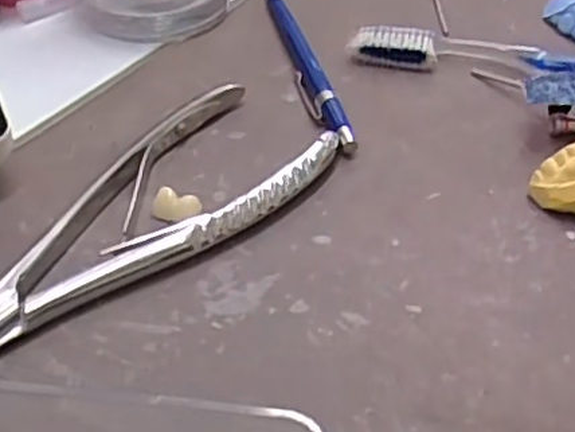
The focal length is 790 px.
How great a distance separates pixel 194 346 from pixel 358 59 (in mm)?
166

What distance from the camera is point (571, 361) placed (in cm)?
23.6

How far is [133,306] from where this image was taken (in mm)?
250

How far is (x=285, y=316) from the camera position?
0.248m

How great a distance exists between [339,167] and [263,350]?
8.8cm

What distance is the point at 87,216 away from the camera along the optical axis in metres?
0.277

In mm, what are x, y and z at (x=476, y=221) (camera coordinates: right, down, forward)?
(66, 2, 278)

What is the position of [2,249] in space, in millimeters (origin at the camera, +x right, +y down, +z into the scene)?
(-97, 11, 268)

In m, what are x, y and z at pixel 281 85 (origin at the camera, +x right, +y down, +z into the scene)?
(-0.003, -0.057, 0.342)

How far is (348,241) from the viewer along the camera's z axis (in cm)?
27.1

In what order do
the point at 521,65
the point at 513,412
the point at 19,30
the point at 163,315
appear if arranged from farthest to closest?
the point at 19,30, the point at 521,65, the point at 163,315, the point at 513,412

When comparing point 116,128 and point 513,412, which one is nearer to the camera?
point 513,412

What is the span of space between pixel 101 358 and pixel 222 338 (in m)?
0.036

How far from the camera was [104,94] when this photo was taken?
331mm

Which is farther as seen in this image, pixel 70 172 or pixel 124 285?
pixel 70 172

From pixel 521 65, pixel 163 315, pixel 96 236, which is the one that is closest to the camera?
pixel 163 315

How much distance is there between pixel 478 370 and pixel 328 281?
0.178 feet

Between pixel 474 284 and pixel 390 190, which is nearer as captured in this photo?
pixel 474 284

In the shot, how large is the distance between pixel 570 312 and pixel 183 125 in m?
0.155

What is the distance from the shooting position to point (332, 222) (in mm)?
277

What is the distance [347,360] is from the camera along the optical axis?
0.235m

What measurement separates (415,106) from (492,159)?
0.136 ft

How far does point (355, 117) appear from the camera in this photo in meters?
0.320
